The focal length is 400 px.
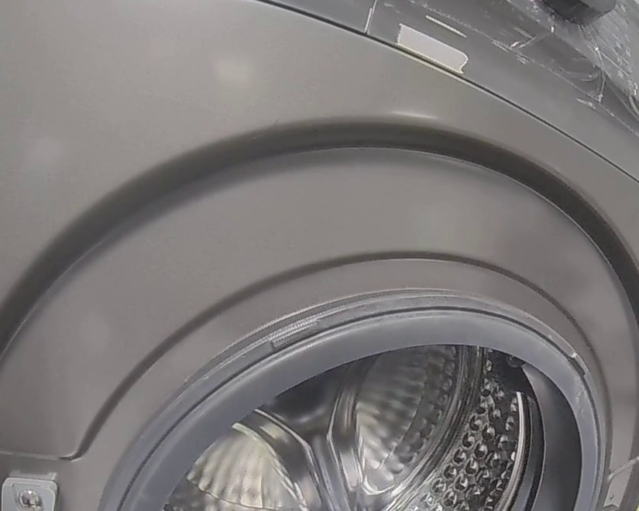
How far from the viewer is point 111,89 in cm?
12.8

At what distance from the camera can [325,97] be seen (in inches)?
5.68

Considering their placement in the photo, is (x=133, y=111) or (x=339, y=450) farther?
(x=339, y=450)

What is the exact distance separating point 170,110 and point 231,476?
452mm

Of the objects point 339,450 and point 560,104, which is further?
point 339,450

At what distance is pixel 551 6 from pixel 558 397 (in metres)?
0.218

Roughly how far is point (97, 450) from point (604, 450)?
305 mm

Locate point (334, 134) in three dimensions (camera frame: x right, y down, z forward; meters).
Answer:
(0.004, -0.045, 0.150)

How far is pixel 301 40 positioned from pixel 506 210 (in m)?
0.115

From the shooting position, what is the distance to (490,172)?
0.563 feet

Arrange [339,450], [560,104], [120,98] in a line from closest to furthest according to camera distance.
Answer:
[120,98] → [560,104] → [339,450]

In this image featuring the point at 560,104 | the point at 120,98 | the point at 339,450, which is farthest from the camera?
the point at 339,450

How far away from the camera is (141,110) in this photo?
0.429ft

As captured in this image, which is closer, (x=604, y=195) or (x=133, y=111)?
(x=133, y=111)

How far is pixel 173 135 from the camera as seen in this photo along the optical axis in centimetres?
13.4

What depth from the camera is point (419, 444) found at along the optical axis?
522mm

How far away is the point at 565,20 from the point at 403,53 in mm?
89

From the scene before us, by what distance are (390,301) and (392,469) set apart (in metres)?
0.457

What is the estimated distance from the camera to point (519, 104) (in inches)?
6.37

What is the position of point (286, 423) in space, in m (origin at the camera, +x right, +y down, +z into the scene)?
(-0.046, 0.196, 0.455)

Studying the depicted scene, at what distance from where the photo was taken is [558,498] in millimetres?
230

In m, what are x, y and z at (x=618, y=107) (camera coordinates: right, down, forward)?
(0.153, -0.089, 0.175)

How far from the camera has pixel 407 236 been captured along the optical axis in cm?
16.9
